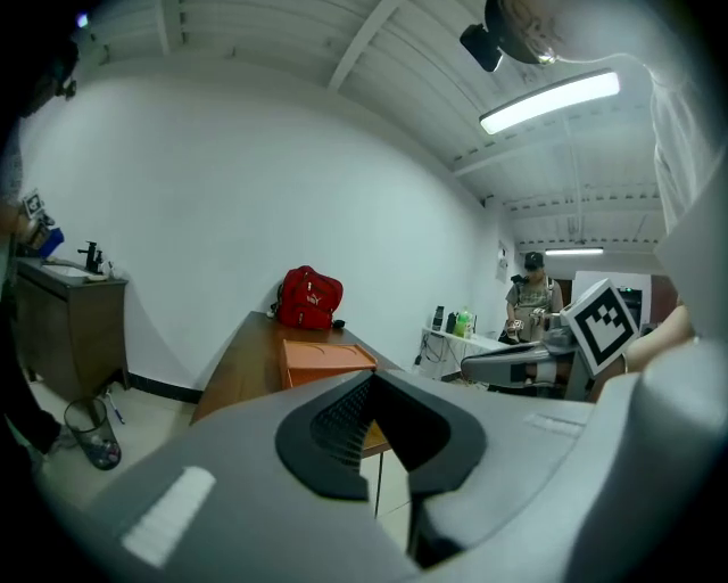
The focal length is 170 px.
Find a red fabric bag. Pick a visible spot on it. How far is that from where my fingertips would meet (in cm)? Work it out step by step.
Where the fingertips would meet: at (378, 369), depth ≈ 11.0 cm
Red fabric bag: at (309, 296), depth ≈ 90.6 cm
Forward = object depth − fingertip depth = 90.6 − 11.0 = 79.6 cm
Right of the fingertips ≈ -31.6 cm
Down from the fingertips ≈ -2.1 cm
Distance = √(forward² + right² + down²) = √(79.6² + (-31.6)² + (-2.1)²) = 85.7 cm
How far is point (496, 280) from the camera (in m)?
2.068
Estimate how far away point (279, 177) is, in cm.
91.7
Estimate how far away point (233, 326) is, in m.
0.869
